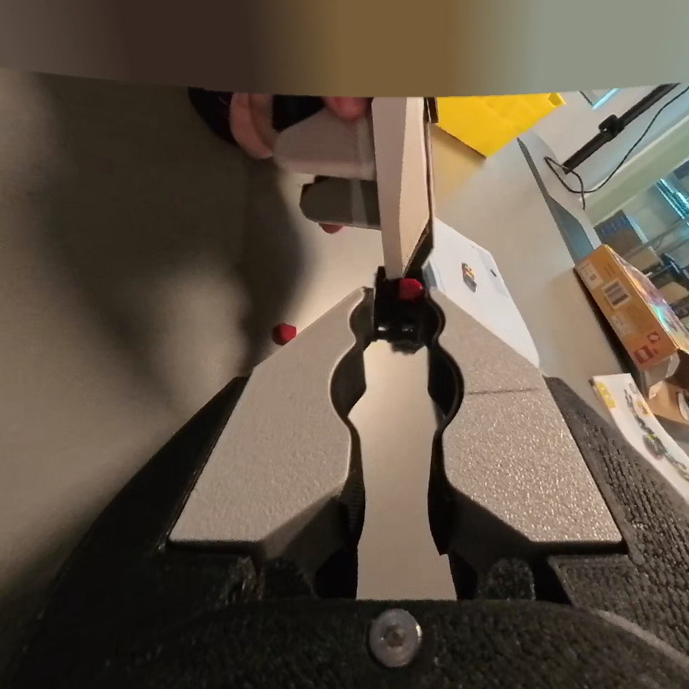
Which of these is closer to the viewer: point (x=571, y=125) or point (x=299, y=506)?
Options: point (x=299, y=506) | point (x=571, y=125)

point (x=299, y=506)

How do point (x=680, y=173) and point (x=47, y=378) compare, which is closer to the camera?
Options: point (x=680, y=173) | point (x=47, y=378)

point (x=47, y=378)

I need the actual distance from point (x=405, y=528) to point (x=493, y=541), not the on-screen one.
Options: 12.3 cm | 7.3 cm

12.3 cm

